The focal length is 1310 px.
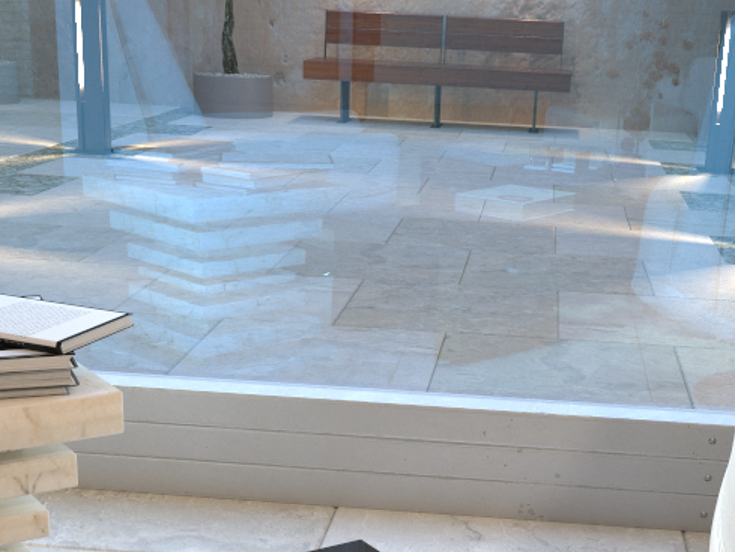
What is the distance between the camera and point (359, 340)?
262 cm

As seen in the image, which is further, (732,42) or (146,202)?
(146,202)

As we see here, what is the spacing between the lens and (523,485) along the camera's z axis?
2.56m

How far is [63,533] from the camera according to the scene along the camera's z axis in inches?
97.3

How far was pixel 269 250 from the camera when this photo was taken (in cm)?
261

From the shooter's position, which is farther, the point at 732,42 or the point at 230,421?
the point at 230,421

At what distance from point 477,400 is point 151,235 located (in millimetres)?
717

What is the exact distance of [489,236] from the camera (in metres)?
2.54

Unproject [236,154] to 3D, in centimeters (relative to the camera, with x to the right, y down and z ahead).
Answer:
(-25, -23, 258)

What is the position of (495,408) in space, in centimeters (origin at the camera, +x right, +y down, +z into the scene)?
(25, 26, 255)

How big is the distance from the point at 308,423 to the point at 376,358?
186 mm

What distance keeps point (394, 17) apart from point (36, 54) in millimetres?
682

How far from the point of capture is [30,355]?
64.1 inches

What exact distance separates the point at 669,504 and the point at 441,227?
71 centimetres

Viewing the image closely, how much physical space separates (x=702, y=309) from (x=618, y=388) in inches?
8.9

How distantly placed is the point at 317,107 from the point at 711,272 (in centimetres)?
81

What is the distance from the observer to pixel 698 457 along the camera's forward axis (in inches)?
98.6

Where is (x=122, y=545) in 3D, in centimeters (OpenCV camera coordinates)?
(-46, 50, 242)

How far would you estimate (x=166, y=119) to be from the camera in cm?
258

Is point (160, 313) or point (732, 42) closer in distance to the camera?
point (732, 42)

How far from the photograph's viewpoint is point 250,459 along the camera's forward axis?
2632mm
